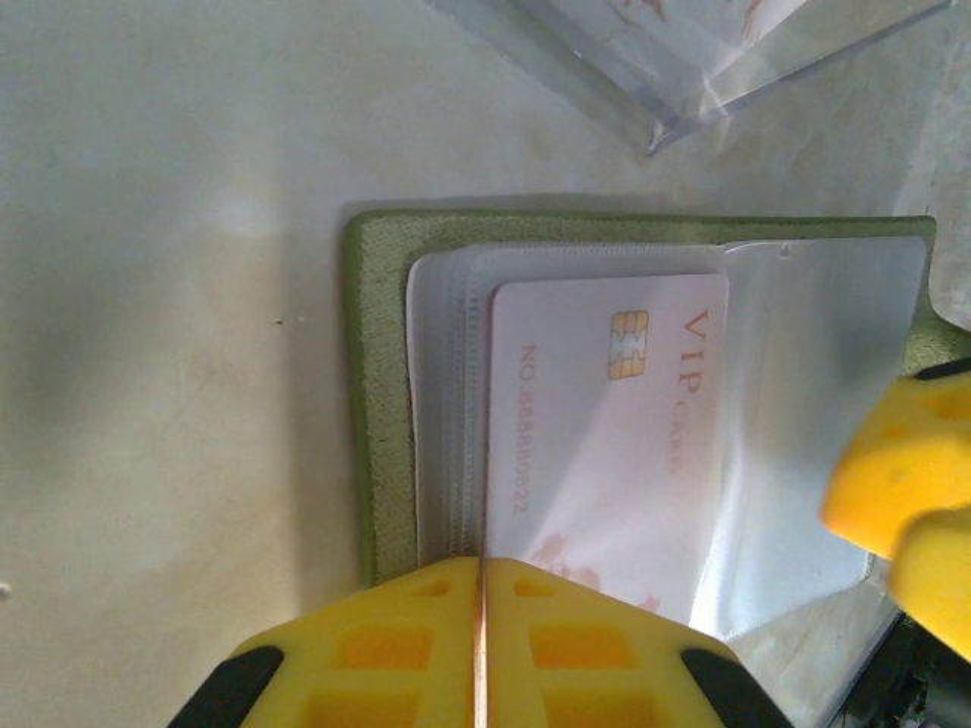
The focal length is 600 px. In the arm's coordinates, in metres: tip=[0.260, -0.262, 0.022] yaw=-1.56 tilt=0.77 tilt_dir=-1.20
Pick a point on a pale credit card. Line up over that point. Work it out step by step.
Pale credit card: pixel (604, 455)
Going straight down, the gripper lands at: (447, 566)
Offset right in the image ≈ 0.021 m
Offset up in the image ≈ 0.019 m
Image right, in the arm's axes = (cos(yaw), sin(yaw)) = (cos(-1.56), sin(-1.56)) = (0.011, -1.000)
Image up, in the arm's axes = (-sin(yaw), cos(yaw)) = (1.000, 0.011)
Move = offset right · image right + offset up · image up = 0.021 · (0.011, -1.000) + 0.019 · (1.000, 0.011) = (0.019, -0.021) m
Target = tip + move = (0.260, -0.262) + (0.019, -0.021) = (0.279, -0.283) m
Distance to move = √(0.019² + (-0.021)²) = 0.028 m
Lined up before the move (within 0.02 m)? 0.028 ≥ 0.02, so no
